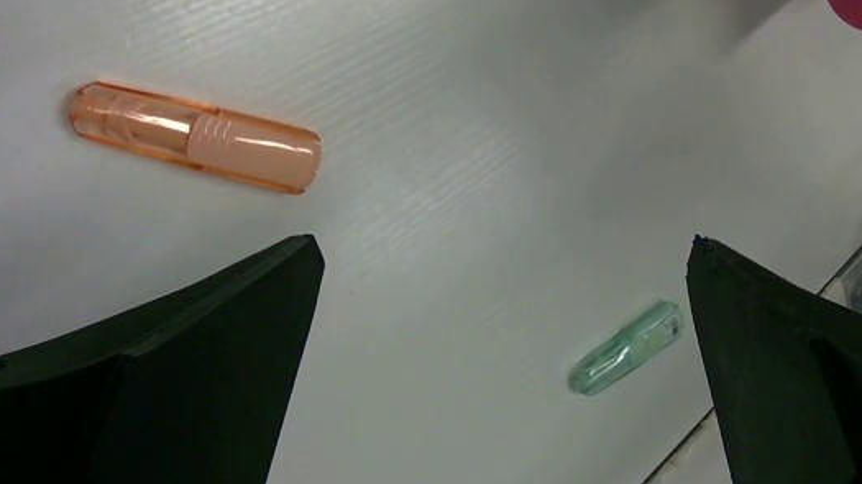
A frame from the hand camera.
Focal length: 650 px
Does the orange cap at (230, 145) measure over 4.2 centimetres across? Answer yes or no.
No.
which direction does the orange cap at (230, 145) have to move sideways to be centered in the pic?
right
